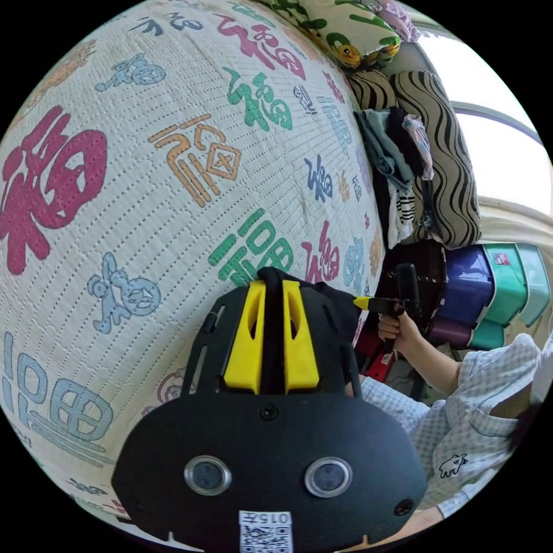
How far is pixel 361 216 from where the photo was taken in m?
0.332

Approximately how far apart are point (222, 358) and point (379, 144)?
2.026ft

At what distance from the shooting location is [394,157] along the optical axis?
0.364 metres

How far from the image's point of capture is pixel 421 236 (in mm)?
677

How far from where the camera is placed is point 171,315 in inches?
3.93

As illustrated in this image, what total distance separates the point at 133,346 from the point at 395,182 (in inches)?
26.50

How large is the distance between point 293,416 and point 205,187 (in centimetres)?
13.5

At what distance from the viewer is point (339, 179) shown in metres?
0.239

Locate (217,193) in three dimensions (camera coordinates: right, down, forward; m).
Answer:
(-0.043, -0.060, 0.111)

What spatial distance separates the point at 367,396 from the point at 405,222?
573 mm

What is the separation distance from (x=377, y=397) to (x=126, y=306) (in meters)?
0.556

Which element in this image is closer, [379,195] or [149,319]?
[149,319]

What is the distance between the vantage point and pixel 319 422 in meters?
0.041

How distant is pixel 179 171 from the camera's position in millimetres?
89

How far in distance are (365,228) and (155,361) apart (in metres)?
0.430

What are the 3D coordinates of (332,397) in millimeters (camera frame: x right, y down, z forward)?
(20, 42, 49)

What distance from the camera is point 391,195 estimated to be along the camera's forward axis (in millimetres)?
449

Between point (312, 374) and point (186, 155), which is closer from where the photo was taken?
point (312, 374)

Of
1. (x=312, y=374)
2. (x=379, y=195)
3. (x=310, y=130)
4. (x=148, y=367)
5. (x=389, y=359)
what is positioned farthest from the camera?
(x=389, y=359)

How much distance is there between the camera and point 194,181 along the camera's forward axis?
9.8 centimetres

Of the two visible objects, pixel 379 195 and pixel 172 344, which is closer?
pixel 172 344

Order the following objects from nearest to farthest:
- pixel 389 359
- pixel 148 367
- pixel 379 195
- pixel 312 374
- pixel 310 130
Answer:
1. pixel 312 374
2. pixel 148 367
3. pixel 310 130
4. pixel 379 195
5. pixel 389 359

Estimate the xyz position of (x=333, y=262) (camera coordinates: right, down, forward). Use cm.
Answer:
(8.6, -2.1, 24.7)
